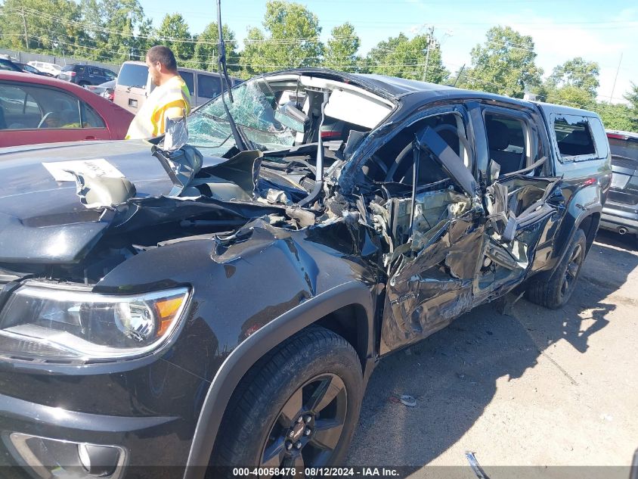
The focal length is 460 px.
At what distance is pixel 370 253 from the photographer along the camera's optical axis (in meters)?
2.27

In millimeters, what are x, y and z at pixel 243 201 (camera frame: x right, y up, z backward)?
(-351, 175, -2139)

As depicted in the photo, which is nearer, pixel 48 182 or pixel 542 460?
pixel 48 182

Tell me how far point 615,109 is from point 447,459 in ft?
154

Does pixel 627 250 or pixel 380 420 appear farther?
pixel 627 250

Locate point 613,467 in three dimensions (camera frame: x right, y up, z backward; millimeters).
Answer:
(1797, -1389, -2823)

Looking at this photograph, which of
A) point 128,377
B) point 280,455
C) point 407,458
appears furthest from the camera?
point 407,458

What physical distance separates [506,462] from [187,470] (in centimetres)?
200

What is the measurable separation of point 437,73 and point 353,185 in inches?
2083

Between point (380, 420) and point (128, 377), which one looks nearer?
point (128, 377)

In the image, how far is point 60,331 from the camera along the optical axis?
4.99 ft

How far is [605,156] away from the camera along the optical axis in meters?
5.12

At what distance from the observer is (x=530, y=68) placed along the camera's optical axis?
6916 cm

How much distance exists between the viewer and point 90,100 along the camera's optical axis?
5029 millimetres

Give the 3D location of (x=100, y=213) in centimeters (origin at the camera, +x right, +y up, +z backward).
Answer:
(-85, 10, -180)

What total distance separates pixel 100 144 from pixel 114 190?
1.50 metres

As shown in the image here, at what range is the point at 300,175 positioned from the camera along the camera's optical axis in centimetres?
271

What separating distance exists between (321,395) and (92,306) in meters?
1.05

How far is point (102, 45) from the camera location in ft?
197

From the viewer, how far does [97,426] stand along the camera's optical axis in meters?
1.42

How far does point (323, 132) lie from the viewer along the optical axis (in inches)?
124

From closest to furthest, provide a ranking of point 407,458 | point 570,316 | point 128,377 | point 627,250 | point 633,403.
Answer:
1. point 128,377
2. point 407,458
3. point 633,403
4. point 570,316
5. point 627,250

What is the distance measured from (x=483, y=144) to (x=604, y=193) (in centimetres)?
272
